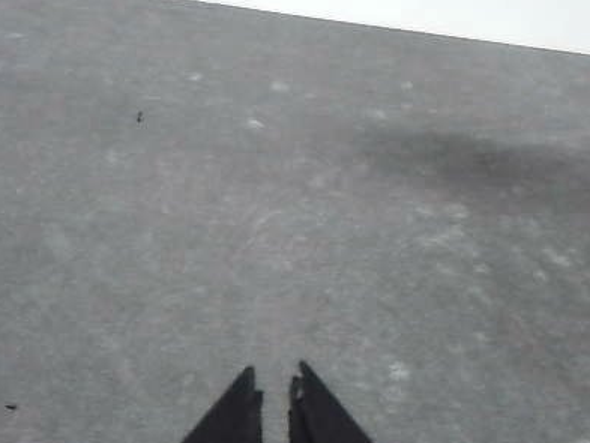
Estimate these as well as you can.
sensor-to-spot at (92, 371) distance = 0.265 m
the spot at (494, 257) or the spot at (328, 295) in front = the spot at (328, 295)
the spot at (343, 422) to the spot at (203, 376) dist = 0.178 m
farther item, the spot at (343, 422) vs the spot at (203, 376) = the spot at (203, 376)
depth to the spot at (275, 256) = 0.349 m
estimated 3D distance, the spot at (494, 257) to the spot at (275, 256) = 0.124 m
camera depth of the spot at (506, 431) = 0.274 m
